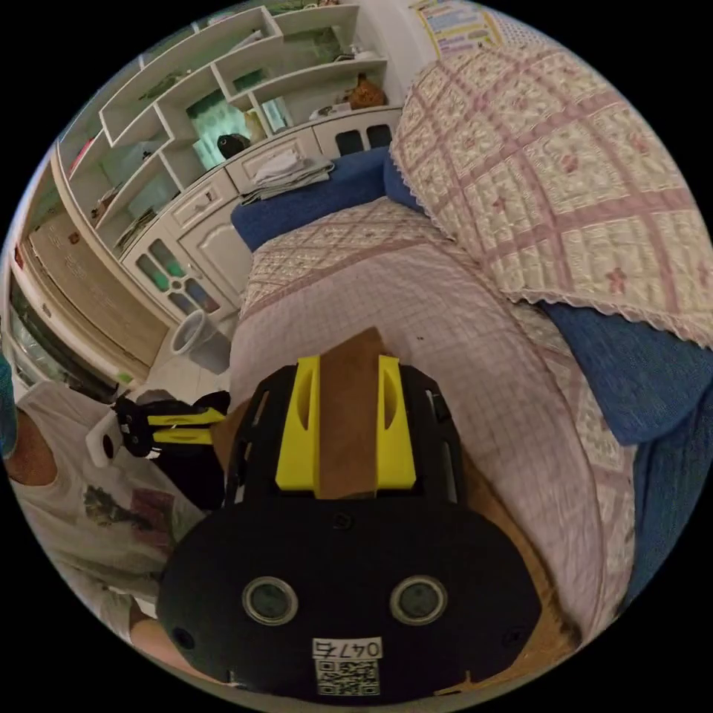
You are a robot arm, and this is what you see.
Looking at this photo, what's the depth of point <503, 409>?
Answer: roughly 24.5 centimeters
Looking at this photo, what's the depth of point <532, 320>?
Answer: roughly 29.5 centimeters
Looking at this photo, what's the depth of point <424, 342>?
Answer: roughly 33.3 centimeters
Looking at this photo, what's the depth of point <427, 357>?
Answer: roughly 31.7 centimeters
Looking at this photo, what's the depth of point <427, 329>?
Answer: roughly 34.4 centimeters
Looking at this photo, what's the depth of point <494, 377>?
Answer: roughly 27.1 centimeters
